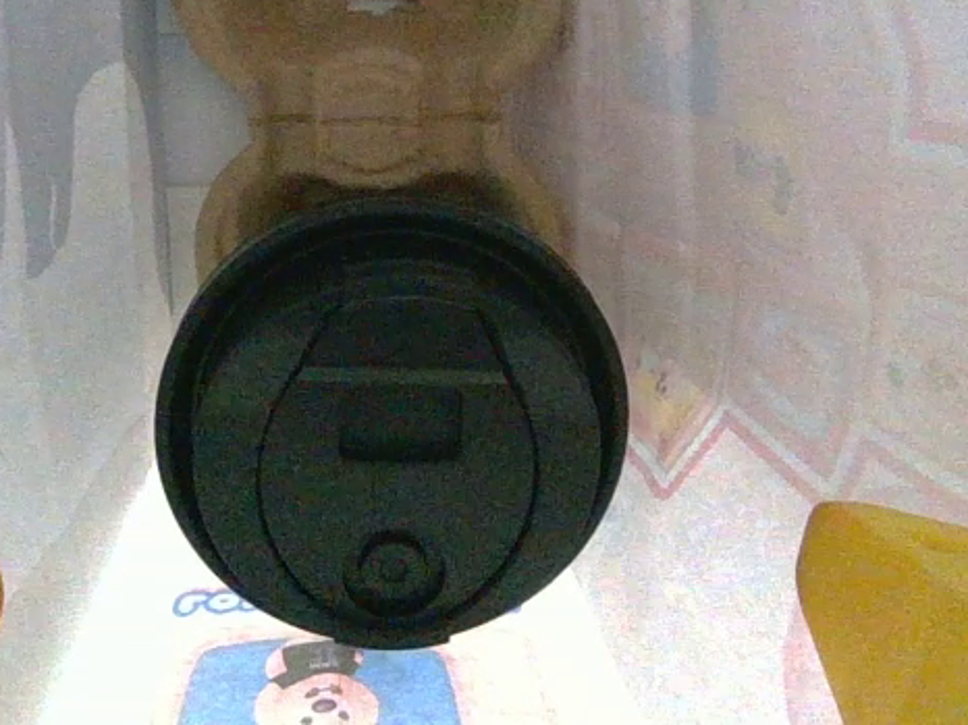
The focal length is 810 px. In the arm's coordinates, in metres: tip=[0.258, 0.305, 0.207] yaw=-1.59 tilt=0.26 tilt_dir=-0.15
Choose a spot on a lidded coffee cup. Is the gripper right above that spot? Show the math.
Lidded coffee cup: at (389, 420)
Spot straight below the gripper: (390, 424)
Offset right in the picture ≈ 0.000 m
Offset up in the picture ≈ 0.001 m
Picture right, in the arm's axes = (cos(yaw), sin(yaw)) = (cos(-1.59), sin(-1.59)) = (-0.019, -1.000)
Picture up, in the arm's axes = (-sin(yaw), cos(yaw)) = (1.000, -0.019)
Move = offset right · picture right + offset up · picture up = 0.000 · (-0.019, -1.000) + 0.001 · (1.000, -0.019) = (0.001, 0.000) m
Target = tip + move = (0.258, 0.305) + (0.001, 0.000) = (0.259, 0.305) m
Distance to move = √(0.001² + 0.000²) = 0.001 m
Lined up (within 0.02 m)? 0.001 < 0.02, so yes
